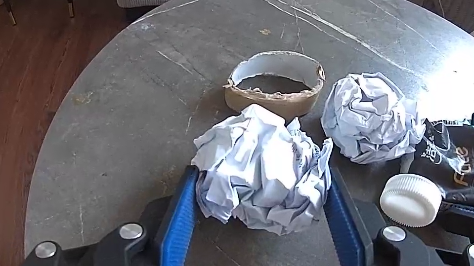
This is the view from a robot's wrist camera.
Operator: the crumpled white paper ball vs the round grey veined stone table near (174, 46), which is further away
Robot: The round grey veined stone table.
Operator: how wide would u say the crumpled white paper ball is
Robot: 5.3 cm.
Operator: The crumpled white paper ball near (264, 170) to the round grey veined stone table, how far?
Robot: 12.7 cm.
